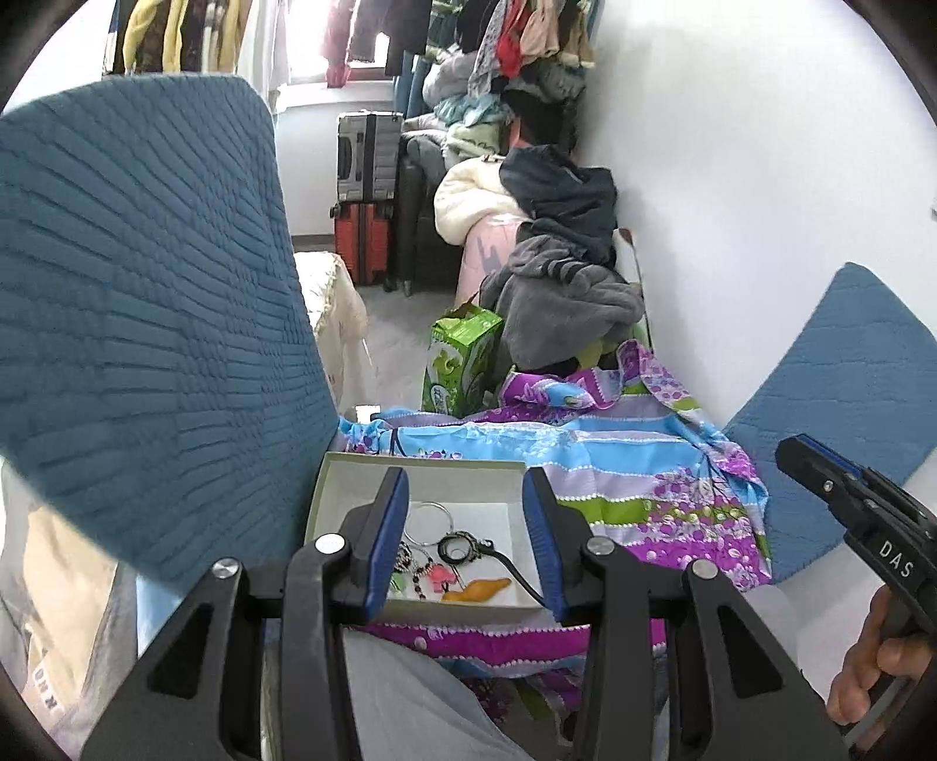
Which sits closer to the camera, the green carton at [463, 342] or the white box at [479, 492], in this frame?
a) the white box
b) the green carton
a
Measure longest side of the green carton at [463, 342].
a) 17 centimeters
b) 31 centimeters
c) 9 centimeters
b
